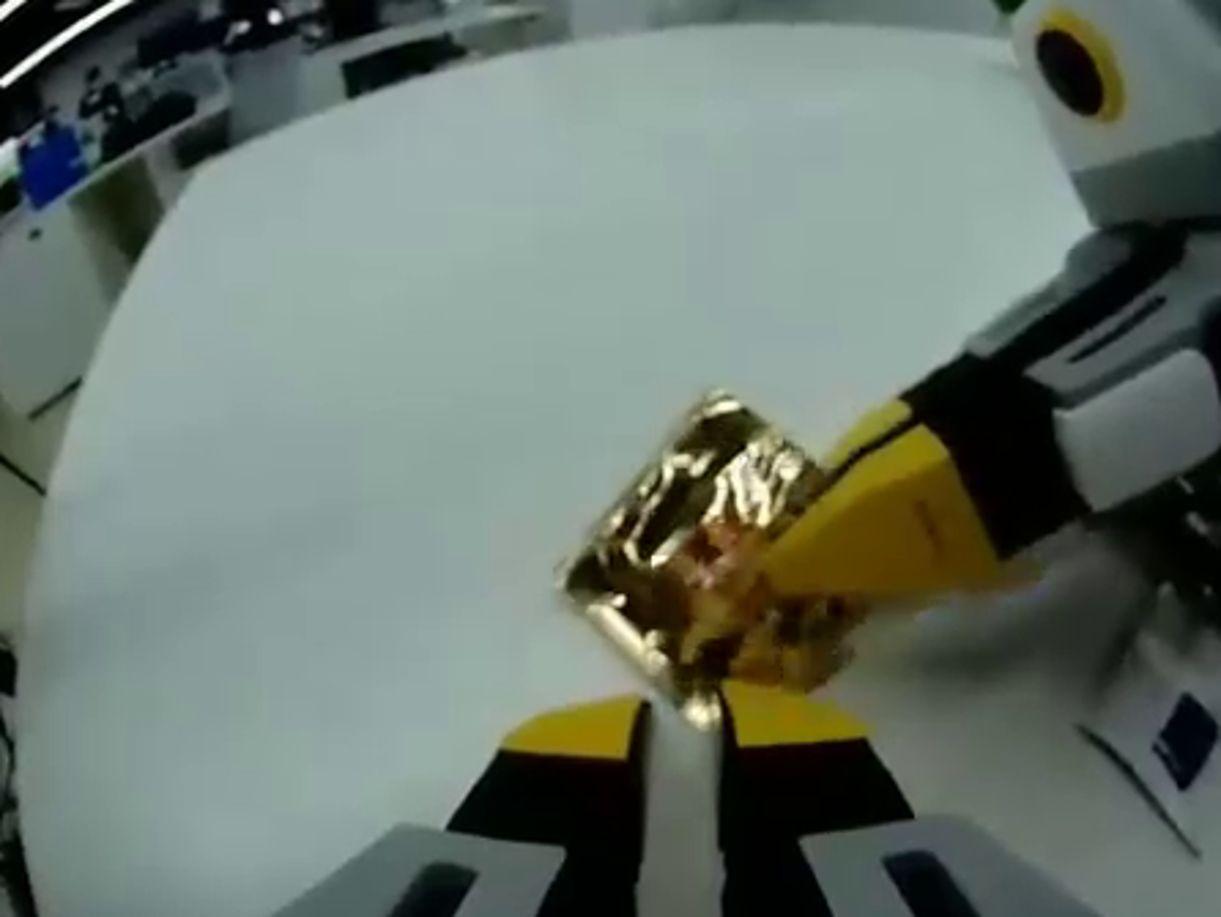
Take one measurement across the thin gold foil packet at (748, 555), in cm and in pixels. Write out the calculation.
Physical size ≈ 6.0 cm
Edges: (637, 667), (823, 481)
Apparent size = sqrt((823 - 637)^2 + (667 - 481)^2) = 263 px
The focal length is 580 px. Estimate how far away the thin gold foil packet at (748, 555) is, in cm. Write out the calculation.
Distance = focal length * physical size / apparent size = 580 * 6.0 / 263 = 13.2 cm
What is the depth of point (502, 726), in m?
0.119
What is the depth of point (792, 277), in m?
0.245
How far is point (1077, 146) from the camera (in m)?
0.107
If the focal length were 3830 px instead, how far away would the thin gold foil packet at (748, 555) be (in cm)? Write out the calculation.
Distance = focal length * physical size / apparent size = 3830 * 6.0 / 263 = 87.4 cm
